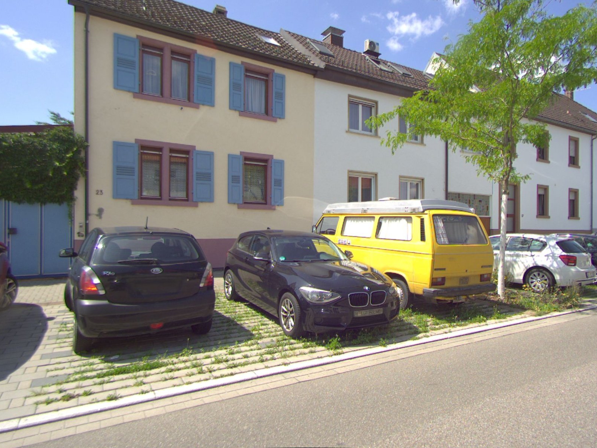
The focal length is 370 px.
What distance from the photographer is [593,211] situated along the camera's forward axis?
2338 cm

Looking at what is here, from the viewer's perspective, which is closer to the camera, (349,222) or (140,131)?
(349,222)

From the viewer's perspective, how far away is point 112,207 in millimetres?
10424

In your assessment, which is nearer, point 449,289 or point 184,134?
point 449,289

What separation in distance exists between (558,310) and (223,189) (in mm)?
9367

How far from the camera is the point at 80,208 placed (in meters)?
10.1

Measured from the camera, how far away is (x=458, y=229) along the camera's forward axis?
7398 millimetres

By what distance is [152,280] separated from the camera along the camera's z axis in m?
4.56

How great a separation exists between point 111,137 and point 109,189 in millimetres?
1411

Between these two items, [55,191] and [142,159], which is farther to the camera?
[142,159]

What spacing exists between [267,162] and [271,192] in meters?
1.00

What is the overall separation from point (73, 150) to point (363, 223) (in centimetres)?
779

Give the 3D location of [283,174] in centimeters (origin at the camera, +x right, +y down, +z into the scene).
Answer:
(-52, -169, 1302)

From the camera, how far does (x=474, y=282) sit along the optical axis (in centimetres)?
657

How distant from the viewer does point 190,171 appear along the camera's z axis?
11412mm

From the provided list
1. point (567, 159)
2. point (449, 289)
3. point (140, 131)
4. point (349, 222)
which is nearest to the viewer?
point (449, 289)

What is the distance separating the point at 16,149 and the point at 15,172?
544 millimetres

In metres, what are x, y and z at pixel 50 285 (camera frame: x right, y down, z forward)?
(-5.52, 1.31, 8.39)

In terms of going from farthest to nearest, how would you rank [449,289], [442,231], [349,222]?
1. [349,222]
2. [442,231]
3. [449,289]

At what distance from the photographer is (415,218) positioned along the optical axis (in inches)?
257

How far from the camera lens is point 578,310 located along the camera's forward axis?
685cm

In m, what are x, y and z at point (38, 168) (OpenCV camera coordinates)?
(-6.59, -1.36, 9.57)

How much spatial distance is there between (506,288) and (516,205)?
12361mm
